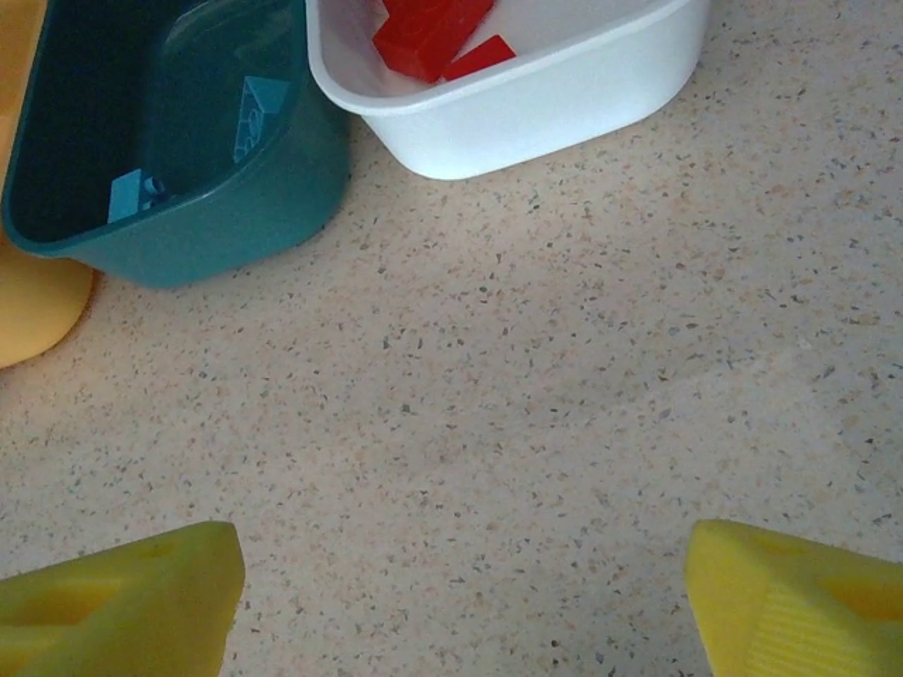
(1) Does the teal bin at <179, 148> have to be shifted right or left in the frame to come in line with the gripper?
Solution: right
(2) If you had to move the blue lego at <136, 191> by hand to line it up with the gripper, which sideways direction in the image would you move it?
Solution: right
